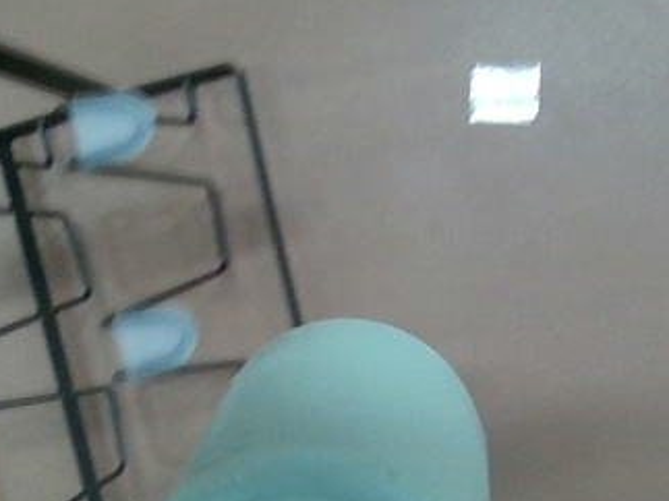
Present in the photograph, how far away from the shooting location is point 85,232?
41.6cm

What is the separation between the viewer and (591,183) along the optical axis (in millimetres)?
365

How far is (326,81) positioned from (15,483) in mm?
266

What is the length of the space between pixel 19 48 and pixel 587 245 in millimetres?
297

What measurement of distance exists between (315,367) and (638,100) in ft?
0.86

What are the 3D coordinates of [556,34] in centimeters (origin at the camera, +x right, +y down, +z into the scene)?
(10.1, -9.8, 36.7)

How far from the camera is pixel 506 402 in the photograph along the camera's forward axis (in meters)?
0.37

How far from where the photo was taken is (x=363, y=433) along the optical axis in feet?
0.41

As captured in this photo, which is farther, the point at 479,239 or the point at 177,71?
the point at 177,71

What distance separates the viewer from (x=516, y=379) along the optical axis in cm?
37.3

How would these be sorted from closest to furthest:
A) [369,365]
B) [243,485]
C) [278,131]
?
1. [243,485]
2. [369,365]
3. [278,131]

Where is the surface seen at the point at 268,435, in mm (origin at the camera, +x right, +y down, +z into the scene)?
(-10, 29, 124)

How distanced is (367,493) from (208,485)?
0.078ft

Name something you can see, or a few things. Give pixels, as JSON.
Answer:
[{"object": "holder", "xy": [110, 352]}]

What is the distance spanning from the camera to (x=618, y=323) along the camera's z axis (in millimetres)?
363

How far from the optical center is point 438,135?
0.38 metres

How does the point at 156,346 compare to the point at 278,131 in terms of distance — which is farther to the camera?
the point at 278,131

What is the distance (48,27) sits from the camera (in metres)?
0.42
